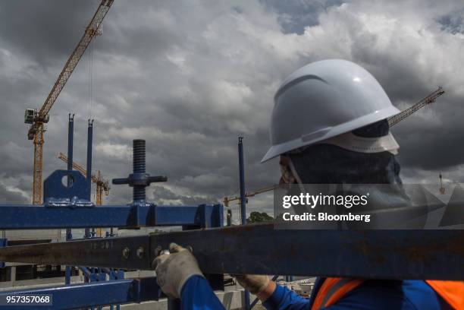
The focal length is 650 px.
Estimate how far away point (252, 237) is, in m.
1.116
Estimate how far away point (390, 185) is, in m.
1.149
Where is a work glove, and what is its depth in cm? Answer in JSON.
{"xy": [175, 270], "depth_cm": 116.5}
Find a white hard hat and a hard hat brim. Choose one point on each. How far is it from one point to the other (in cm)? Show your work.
White hard hat: pixel (324, 105), depth ≈ 121.6 cm
Hard hat brim: pixel (329, 133), depth ≈ 118.0 cm
Offset in the image plane ≈ 5.3 cm
Depth offset = 121.6 - 118.0 = 3.6 cm
Straight-line distance = √(offset in the image plane² + depth offset²) = √(5.3² + 3.6²) = 6.4 cm
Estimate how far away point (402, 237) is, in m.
0.990
